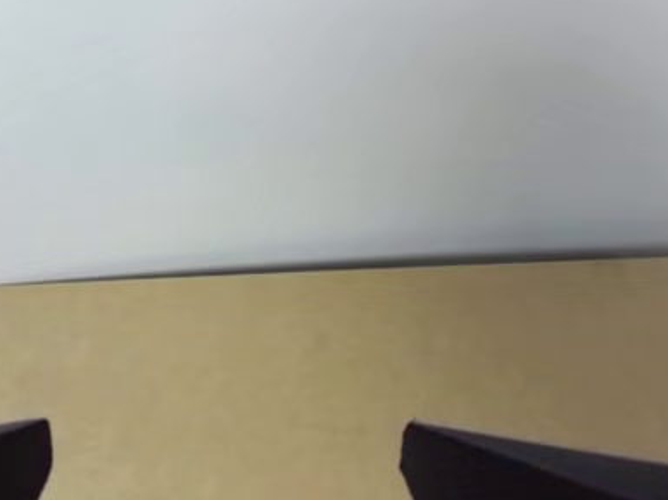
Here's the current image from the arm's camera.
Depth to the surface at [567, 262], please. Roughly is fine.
Its depth is about 0.55m.
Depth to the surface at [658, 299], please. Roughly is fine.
Its depth is about 0.53m.
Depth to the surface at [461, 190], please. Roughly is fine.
Its depth is about 0.49m.
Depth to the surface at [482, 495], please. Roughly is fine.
Its depth is about 0.08m.
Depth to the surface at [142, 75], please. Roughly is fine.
Its depth is about 0.35m.
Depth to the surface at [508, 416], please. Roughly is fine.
Its depth is about 0.44m.
